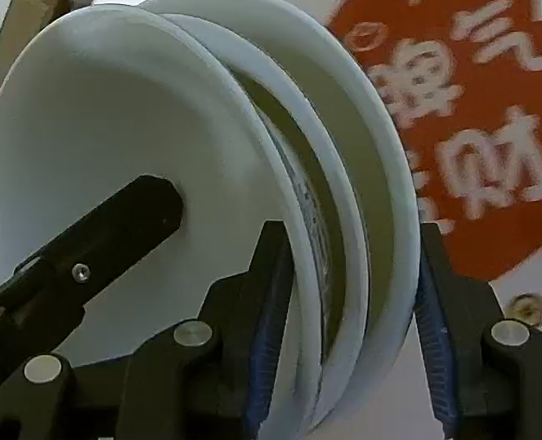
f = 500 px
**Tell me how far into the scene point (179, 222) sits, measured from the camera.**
About 6.0in.

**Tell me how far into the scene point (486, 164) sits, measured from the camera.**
About 8.6in.

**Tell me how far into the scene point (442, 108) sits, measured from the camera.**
About 9.1in.

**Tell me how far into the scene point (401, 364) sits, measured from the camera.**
About 9.6in.

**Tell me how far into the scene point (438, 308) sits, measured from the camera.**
About 3.5in.

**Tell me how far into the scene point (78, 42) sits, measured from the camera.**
About 4.6in.

